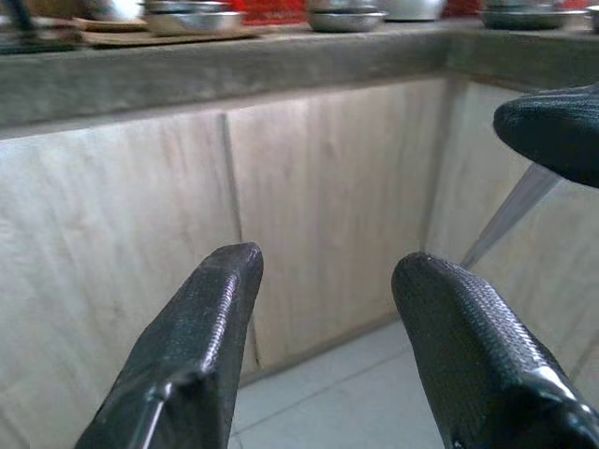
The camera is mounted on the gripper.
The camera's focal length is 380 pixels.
Input: How far away does the spot at pixel (23, 164) sit from the point where this was shot?
Output: Approx. 19.8 inches.
Input: Next: the spot at pixel (25, 113) or the spot at pixel (334, 74), which is closer to the camera?
Output: The spot at pixel (25, 113).
Input: How much more distant than the spot at pixel (39, 97) is the spot at pixel (395, 177)?
Output: Approx. 14.0 inches.
Input: quick q: the spot at pixel (414, 274) under 2 inches from the cam?
Output: No.
Input: Tell me if the spot at pixel (372, 252) is beyond 60 inches from the camera.
Output: No.
Input: How far is the spot at pixel (334, 74) to the spot at pixel (395, 177)?
Output: Approx. 11.0 inches.
